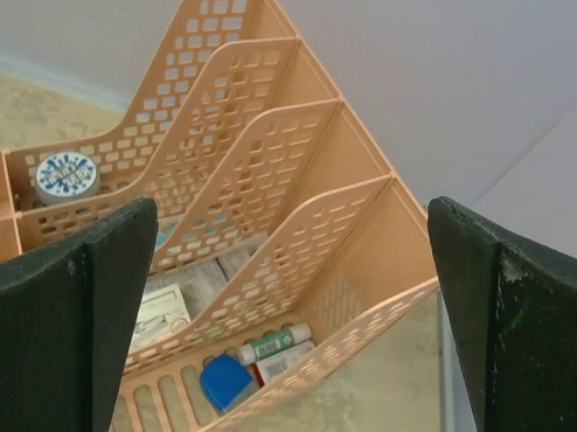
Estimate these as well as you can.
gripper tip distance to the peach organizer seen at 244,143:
8.5 inches
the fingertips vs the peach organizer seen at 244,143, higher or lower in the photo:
lower
